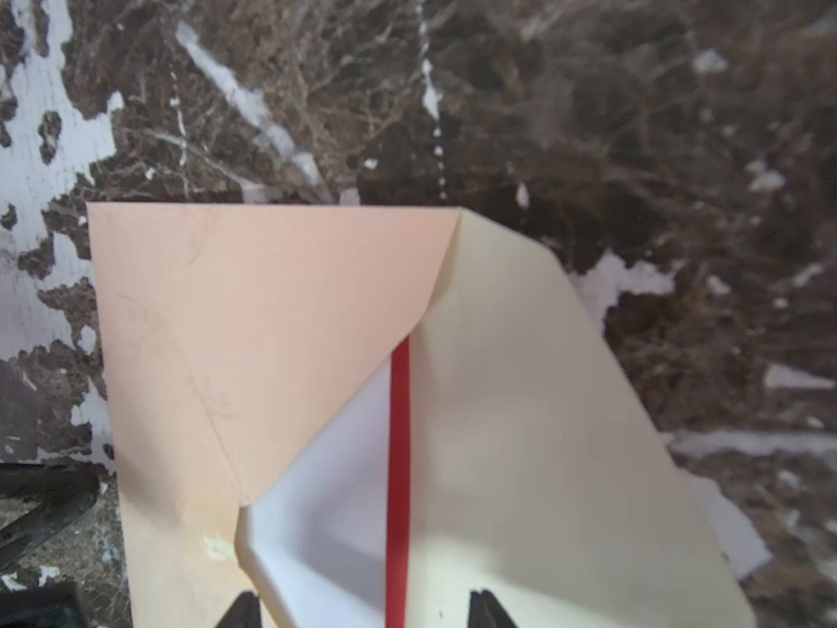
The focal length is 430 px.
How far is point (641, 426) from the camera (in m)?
0.088
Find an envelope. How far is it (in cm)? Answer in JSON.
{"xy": [262, 308], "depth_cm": 11.2}
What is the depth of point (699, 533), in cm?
8.9
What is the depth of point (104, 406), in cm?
14.4
